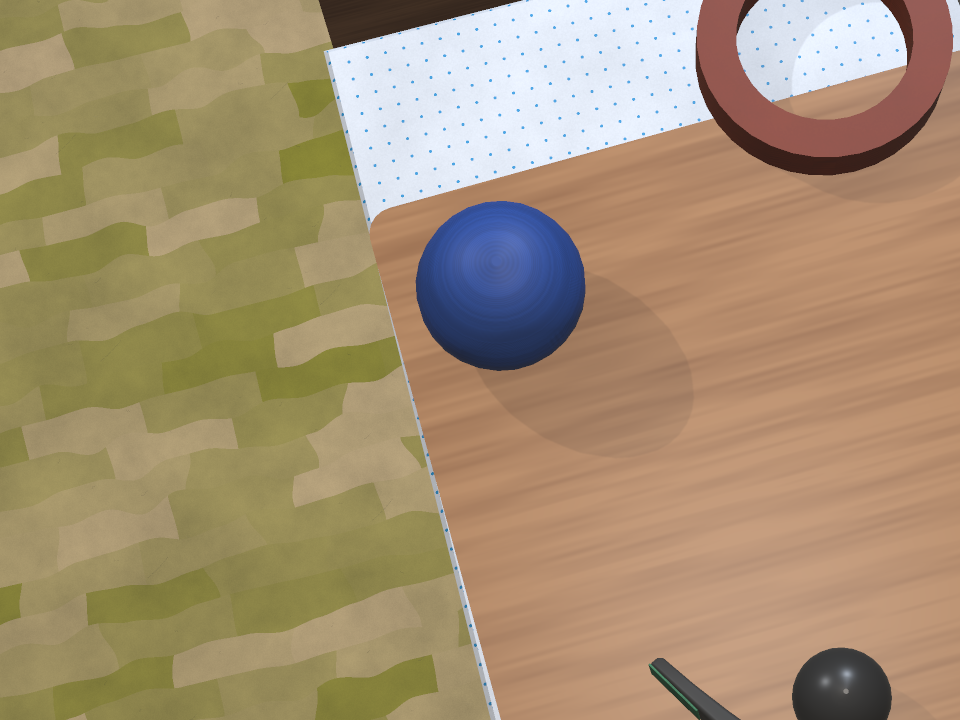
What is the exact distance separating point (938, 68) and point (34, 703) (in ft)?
3.579

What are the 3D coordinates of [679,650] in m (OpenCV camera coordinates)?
(0.083, 0.121, 1.012)

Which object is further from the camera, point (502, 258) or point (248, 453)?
point (248, 453)

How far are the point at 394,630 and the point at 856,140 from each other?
3.097 ft

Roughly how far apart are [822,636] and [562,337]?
16.4 cm

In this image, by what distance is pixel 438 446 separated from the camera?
1.040m

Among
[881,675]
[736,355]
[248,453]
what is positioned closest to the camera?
[881,675]

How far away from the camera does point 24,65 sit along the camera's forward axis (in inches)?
80.30

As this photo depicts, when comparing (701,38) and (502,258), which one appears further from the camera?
(701,38)

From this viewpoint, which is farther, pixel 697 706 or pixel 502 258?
pixel 502 258

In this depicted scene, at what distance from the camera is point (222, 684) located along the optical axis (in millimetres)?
1899

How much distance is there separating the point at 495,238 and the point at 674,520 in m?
0.144

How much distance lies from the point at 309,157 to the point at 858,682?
111.8 cm

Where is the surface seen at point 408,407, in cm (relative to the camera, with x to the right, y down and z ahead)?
(-5.7, 3.8, 194.7)

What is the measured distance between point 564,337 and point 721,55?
147 millimetres

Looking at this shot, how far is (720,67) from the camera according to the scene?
1050mm

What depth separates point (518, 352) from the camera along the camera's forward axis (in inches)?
39.29

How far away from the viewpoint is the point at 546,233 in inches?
39.24

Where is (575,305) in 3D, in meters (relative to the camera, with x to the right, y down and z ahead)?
(0.039, -0.022, 1.003)

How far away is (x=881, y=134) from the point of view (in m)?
1.038

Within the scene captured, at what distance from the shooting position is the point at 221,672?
1.902 m

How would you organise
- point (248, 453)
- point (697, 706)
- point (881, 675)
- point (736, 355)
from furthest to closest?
point (248, 453), point (736, 355), point (881, 675), point (697, 706)

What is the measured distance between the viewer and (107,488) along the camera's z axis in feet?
6.378
